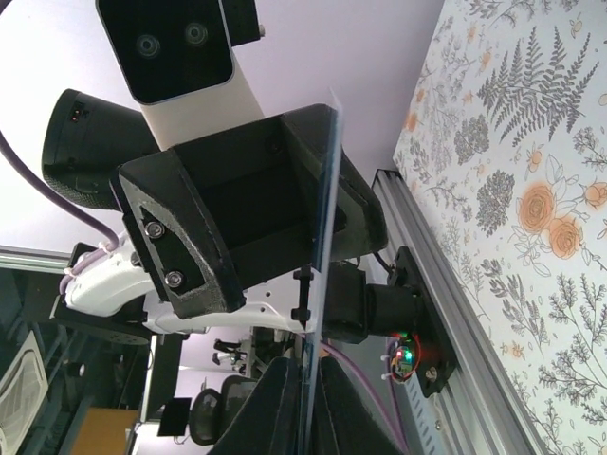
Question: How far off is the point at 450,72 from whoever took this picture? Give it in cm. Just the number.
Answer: 51.3

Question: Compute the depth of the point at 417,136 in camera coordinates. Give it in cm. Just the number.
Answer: 58.7

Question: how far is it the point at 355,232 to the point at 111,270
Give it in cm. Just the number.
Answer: 33.1

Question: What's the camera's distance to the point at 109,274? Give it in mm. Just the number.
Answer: 391

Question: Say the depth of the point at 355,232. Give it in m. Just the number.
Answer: 0.127

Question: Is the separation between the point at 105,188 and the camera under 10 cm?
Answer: No.

